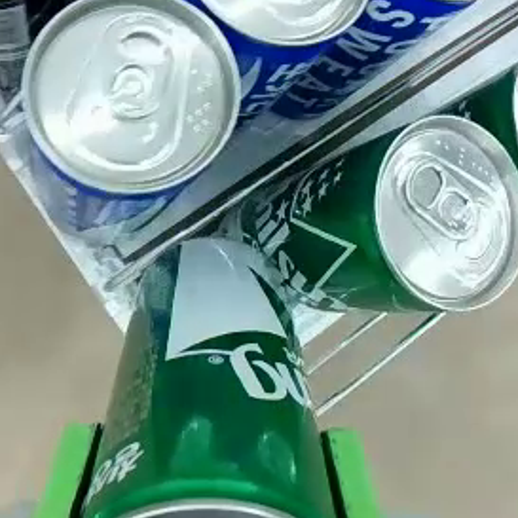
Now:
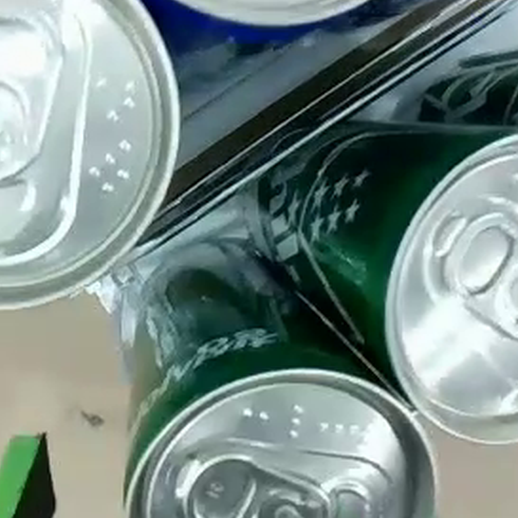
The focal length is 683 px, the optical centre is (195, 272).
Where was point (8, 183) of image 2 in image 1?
[140, 120]
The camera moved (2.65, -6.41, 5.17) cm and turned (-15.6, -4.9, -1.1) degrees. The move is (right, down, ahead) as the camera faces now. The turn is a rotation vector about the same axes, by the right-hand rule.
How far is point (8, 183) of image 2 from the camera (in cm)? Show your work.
In image 1: (140, 120)
Lens distortion: too large to triangulate
Depth ≈ 9.1 cm
